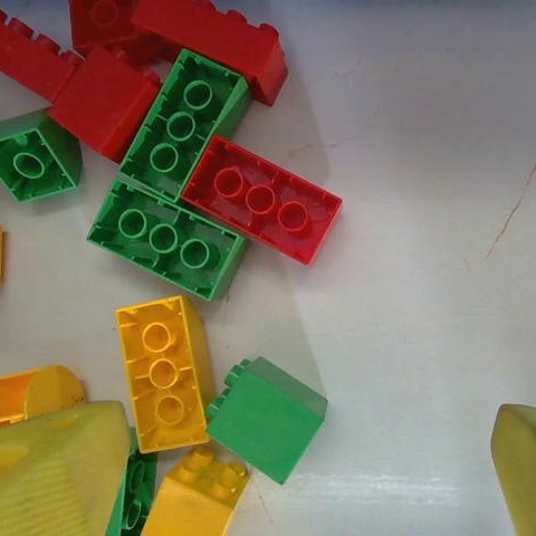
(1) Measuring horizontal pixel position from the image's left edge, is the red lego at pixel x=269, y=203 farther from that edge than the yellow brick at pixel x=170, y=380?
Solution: yes
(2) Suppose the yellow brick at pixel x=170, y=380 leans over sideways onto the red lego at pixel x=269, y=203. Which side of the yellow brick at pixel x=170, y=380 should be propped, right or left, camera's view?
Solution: right
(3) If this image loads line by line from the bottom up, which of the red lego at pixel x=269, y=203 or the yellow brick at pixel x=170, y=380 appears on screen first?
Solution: the yellow brick
